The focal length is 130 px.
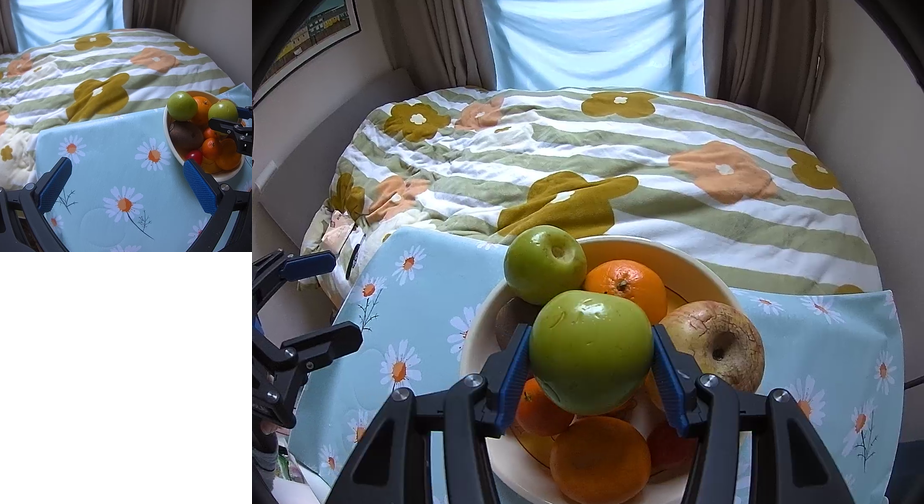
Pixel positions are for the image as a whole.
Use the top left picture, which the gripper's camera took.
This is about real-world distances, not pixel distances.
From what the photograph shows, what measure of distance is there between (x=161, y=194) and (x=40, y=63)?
0.894 meters

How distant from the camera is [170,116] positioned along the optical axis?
0.226 metres

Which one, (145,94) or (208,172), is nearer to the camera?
(208,172)

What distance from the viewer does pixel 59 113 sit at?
0.479 metres

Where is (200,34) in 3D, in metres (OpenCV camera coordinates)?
(0.652, -0.796, 0.815)

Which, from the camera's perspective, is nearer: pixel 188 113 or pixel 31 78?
pixel 188 113

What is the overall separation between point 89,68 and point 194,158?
63.3 centimetres

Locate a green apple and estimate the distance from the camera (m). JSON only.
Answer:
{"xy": [181, 105], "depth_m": 0.188}

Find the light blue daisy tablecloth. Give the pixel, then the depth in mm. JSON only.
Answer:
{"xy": [107, 182], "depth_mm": 191}

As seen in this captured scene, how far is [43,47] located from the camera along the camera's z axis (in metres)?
0.703

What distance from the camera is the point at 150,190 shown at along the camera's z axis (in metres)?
0.186

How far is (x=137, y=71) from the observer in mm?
580

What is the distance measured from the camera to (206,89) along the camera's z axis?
561 millimetres

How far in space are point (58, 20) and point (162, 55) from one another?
3.355 ft

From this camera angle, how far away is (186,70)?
2.081 feet

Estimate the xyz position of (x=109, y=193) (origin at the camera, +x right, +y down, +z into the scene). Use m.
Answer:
(-0.025, 0.104, 0.183)

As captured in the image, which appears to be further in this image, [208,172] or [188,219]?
[208,172]

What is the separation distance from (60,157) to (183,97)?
0.751ft

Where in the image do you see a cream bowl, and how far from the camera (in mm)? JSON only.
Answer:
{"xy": [166, 127], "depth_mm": 205}

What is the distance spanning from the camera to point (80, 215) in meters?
0.160
